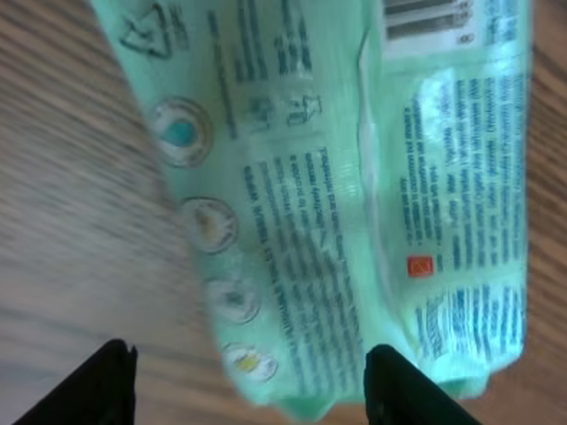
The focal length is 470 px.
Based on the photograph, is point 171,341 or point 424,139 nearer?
point 424,139

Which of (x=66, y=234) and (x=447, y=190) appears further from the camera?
(x=66, y=234)

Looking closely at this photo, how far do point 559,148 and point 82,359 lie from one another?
0.146 m

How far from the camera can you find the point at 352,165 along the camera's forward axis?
0.297 ft

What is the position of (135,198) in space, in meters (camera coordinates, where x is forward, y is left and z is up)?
(0.116, 0.037, 0.003)

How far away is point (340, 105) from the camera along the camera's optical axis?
85mm

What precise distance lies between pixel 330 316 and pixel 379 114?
47 mm

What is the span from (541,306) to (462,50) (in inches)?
3.77

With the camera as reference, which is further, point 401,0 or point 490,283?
point 490,283

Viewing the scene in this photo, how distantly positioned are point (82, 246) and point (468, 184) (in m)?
0.096

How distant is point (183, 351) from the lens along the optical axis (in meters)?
0.142

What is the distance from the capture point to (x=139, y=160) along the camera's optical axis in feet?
0.365

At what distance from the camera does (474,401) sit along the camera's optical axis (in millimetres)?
161

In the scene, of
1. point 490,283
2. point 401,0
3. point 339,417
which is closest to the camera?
point 401,0

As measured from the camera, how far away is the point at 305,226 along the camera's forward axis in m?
0.096

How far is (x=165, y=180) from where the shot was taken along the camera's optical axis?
11.4cm

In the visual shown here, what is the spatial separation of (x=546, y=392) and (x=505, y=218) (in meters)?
0.098

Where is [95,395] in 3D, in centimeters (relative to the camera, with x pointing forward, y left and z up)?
(7.2, 2.9, -2.9)

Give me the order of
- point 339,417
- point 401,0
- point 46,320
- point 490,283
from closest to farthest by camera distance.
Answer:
point 401,0 → point 490,283 → point 46,320 → point 339,417

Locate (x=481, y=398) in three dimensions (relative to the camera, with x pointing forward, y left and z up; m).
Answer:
(0.160, -0.066, -0.062)

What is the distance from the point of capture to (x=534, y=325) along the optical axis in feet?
0.477

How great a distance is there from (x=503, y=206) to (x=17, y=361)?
14.2 cm

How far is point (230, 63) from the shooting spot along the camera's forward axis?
0.268ft
